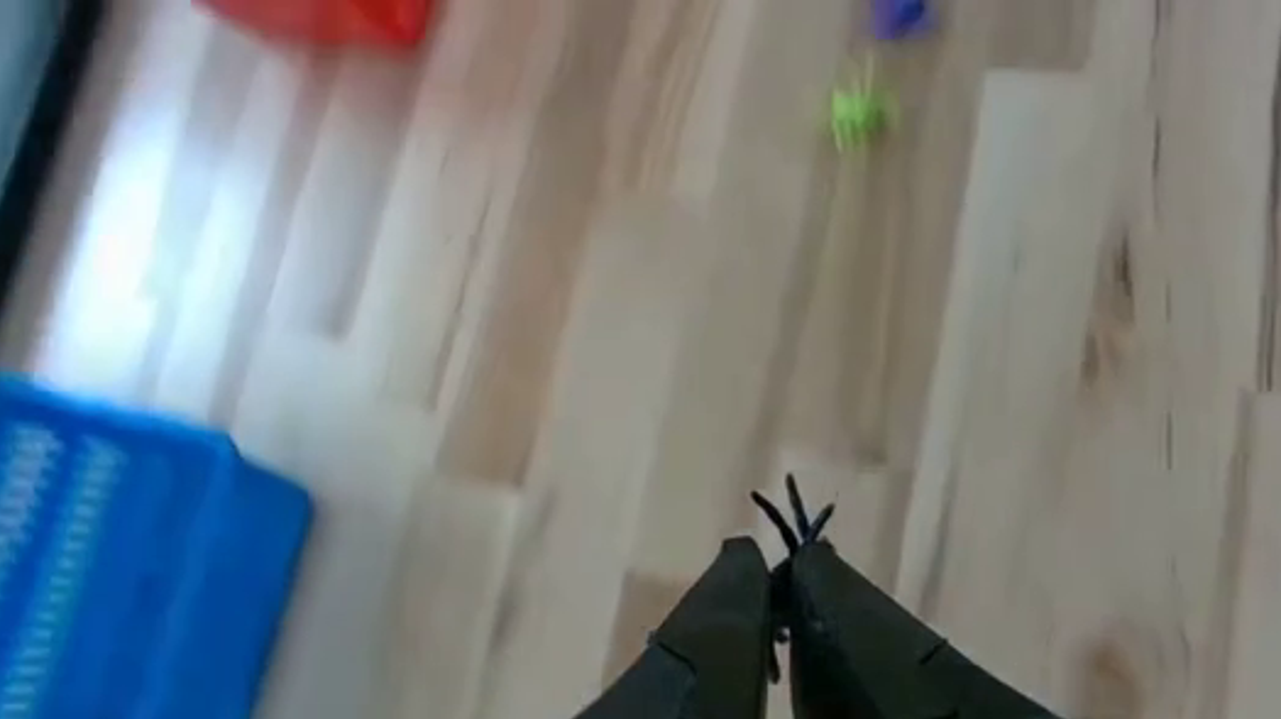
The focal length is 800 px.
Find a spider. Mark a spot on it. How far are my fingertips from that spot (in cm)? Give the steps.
Where the fingertips would meet: at (777, 585), depth ≈ 11.0 cm
Spider: at (859, 106), depth ≈ 28.1 cm
Ahead = object depth - fingertip depth = 28.1 - 11.0 = 17.1 cm
Right of the fingertips ≈ 4.5 cm
Down from the fingertips ≈ -14.0 cm
Distance = sqrt(ahead^2 + right^2 + down^2) = sqrt(17.1^2 + 4.5^2 + (-14.0)^2) = 22.6 cm
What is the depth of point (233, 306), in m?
0.33
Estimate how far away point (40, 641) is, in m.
0.30
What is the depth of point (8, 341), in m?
0.36
